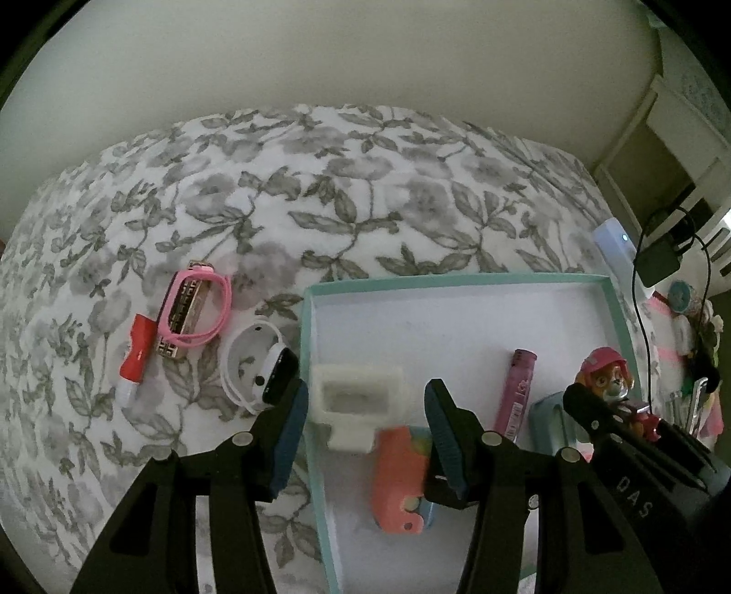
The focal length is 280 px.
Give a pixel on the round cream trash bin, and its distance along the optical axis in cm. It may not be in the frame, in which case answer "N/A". N/A
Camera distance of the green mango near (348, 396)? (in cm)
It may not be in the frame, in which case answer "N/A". N/A
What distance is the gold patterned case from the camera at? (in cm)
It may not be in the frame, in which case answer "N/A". 17.6cm
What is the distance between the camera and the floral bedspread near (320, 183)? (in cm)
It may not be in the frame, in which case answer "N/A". 24.1cm
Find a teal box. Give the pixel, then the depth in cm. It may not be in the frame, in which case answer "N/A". (457, 278), 19.0cm
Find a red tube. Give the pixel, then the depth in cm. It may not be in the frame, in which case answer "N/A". (136, 354), 16.0cm
